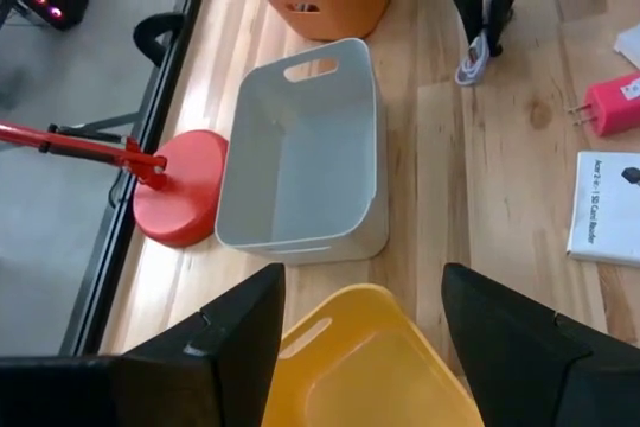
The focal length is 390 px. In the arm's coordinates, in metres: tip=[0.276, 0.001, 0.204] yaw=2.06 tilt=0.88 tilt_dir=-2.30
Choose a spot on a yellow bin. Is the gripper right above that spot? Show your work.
Yellow bin: at (362, 374)
Where the gripper would land: (464, 360)
Offset right in the image ≈ -0.081 m
Offset up in the image ≈ -0.008 m
Image right, in the arm's axes = (cos(yaw), sin(yaw)) = (cos(2.06), sin(2.06)) = (-0.470, 0.883)
Image up, in the arm's axes = (-sin(yaw), cos(yaw)) = (-0.883, -0.470)
Move = offset right × image right + offset up × image up = -0.081 × (-0.470, 0.883) + (-0.008) × (-0.883, -0.470) = (0.045, -0.068) m
Target = tip + move = (0.276, 0.001) + (0.045, -0.068) = (0.321, -0.067) m
Length of the move = √(0.045² + (-0.068)²) = 0.082 m
Lined up (within 0.02 m)? 0.082 ≥ 0.02, so no
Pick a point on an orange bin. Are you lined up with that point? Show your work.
Orange bin: at (325, 19)
Where the gripper would land: (464, 360)
Offset right in the image ≈ -0.096 m
Offset up in the image ≈ 0.368 m
Image right, in the arm's axes = (cos(yaw), sin(yaw)) = (cos(2.06), sin(2.06)) = (-0.470, 0.883)
Image up, in the arm's axes = (-sin(yaw), cos(yaw)) = (-0.883, -0.470)
Move = offset right × image right + offset up × image up = -0.096 × (-0.470, 0.883) + 0.368 × (-0.883, -0.470) = (-0.280, -0.258) m
Target = tip + move = (0.276, 0.001) + (-0.280, -0.258) = (-0.004, -0.257) m
Length of the move = √((-0.280)² + (-0.258)²) = 0.381 m
Lined up (within 0.02 m)? 0.381 ≥ 0.02, so no
